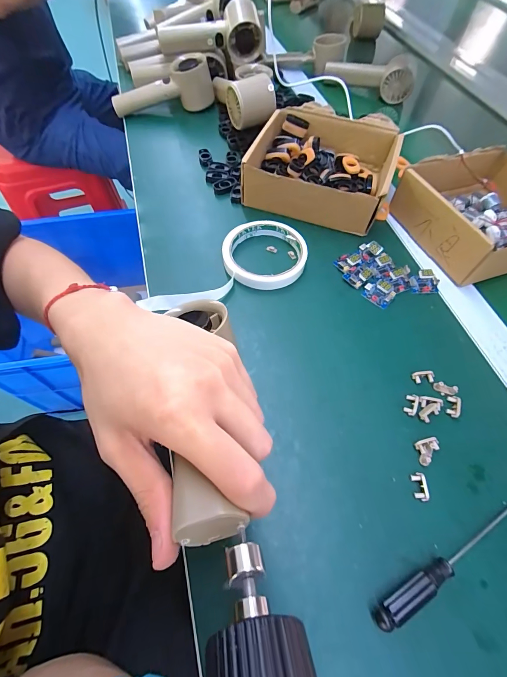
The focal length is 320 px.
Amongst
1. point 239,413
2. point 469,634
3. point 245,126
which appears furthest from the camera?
point 245,126

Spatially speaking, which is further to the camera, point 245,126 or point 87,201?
point 87,201

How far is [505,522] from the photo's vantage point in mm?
231

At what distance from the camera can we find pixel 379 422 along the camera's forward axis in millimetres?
269

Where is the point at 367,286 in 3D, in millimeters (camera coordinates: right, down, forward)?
(122, -55, 338)

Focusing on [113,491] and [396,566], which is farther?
[113,491]

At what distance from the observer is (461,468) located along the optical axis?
0.825ft

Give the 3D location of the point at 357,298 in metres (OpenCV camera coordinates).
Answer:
(0.111, -0.042, 0.336)

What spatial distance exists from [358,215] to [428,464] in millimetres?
262

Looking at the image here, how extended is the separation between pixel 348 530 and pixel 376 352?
153mm

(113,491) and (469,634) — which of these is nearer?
(469,634)

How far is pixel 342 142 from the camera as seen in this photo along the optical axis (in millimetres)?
425

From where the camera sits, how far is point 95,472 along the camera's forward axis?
1.232 feet

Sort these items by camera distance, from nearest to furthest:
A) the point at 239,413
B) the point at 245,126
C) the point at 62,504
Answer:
the point at 239,413, the point at 62,504, the point at 245,126

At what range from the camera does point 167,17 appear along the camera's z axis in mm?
492

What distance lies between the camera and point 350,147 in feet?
1.402

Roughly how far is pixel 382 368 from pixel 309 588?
0.181m

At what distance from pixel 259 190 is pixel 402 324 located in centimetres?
22.3

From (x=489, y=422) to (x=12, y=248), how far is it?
0.427 meters

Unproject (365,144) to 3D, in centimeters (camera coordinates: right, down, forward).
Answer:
(14.8, -25.7, 41.8)

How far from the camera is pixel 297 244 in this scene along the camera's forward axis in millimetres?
363

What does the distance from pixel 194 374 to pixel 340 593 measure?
0.186 meters

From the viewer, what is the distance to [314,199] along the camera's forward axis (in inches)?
14.21
